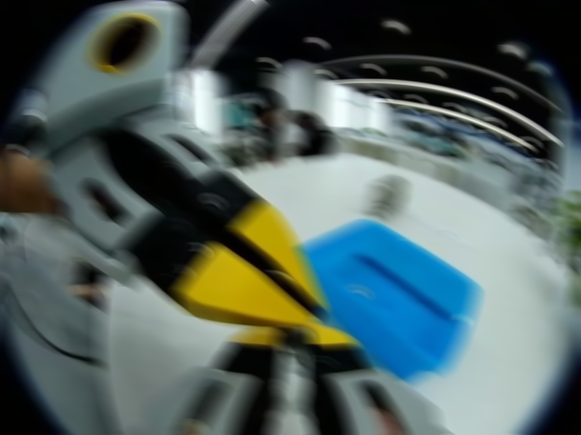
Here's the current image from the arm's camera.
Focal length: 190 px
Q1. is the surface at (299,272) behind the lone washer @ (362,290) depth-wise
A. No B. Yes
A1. A

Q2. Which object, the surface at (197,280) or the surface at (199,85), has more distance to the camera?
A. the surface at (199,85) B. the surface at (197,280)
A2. A

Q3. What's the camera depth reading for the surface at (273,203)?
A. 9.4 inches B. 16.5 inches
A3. B

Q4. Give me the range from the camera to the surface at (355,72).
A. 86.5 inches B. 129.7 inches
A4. B

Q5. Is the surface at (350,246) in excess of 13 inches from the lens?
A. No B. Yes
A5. A

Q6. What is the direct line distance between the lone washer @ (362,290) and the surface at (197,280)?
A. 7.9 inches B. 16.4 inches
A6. A

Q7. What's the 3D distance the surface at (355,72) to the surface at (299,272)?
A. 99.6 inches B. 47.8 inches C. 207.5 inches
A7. C

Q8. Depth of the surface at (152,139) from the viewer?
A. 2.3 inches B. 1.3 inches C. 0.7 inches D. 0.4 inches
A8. A

